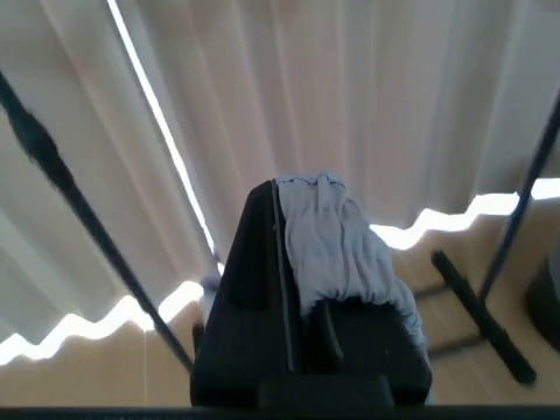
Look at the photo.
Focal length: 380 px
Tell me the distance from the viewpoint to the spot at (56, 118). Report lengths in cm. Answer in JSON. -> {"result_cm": 67.6}
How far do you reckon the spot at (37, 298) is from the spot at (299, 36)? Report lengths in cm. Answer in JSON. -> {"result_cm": 92.7}
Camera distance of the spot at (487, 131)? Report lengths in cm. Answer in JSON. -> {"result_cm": 99.4}
